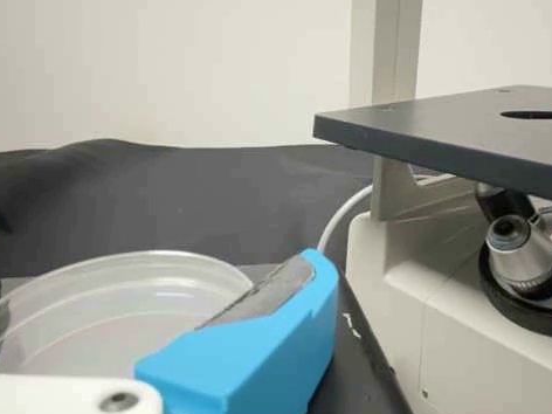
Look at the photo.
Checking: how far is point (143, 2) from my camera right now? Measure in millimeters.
The depth is 902 mm.

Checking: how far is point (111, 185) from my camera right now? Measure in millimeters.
The depth is 703 mm.

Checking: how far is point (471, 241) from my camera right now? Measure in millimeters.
The depth is 302 mm.

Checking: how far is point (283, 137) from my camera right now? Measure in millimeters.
The depth is 957 mm.

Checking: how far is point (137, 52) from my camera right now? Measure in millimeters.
The depth is 939 mm.

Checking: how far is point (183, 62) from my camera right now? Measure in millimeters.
The depth is 931 mm.

